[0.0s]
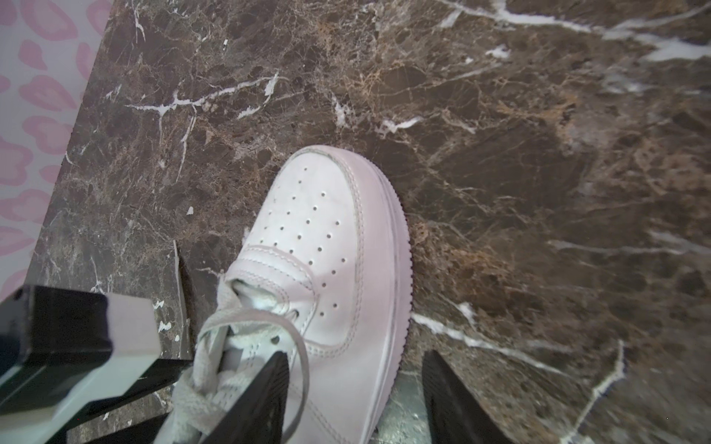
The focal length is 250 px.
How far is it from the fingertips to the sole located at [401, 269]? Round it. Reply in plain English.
The separation between the fingertips and the sole located at [401, 269] measures 6 centimeters.

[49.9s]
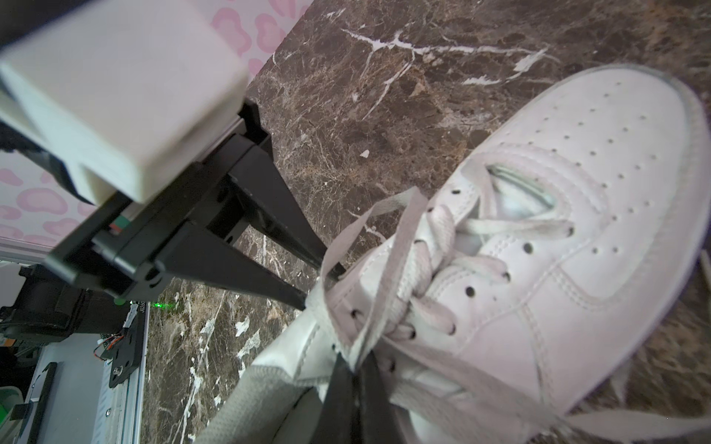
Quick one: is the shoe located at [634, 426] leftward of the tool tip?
No.

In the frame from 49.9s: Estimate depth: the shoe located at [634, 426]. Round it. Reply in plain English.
The shoe located at [634, 426] has a depth from the camera of 10 centimeters.

